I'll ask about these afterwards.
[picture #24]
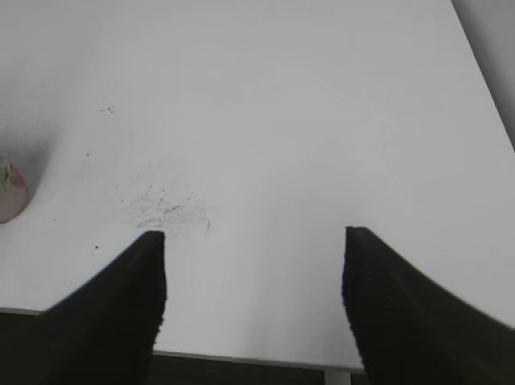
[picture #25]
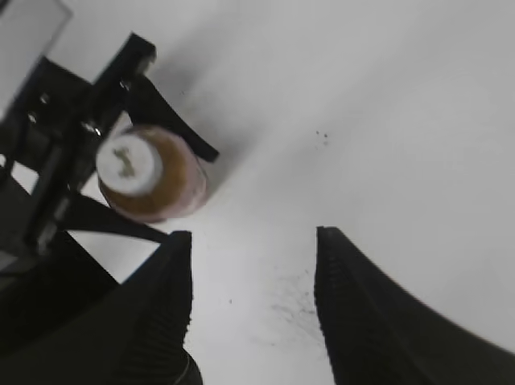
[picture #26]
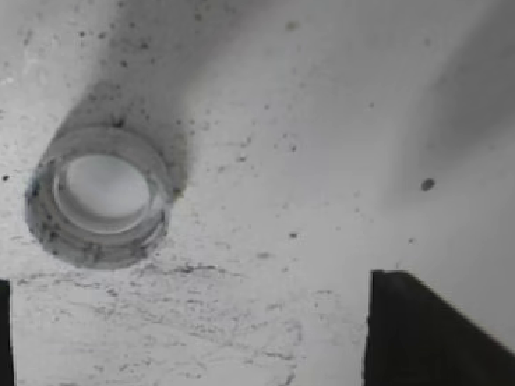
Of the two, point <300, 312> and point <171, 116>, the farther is point <300, 312>.
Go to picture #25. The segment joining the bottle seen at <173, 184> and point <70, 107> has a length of 3.0 inches.
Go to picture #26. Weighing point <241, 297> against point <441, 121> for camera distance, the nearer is point <441, 121>.
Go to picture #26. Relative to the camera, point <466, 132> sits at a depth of 5.4 inches.
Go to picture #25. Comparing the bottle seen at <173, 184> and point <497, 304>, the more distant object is point <497, 304>.
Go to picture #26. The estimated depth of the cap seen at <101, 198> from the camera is 5.7 inches.
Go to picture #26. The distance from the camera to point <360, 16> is 4.9 inches.
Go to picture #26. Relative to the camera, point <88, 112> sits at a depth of 5.3 inches.
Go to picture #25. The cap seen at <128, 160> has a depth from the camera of 8.9 inches.
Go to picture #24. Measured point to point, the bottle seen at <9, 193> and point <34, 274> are 3.3 inches apart.
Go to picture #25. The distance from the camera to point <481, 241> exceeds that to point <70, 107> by 7.3 inches.
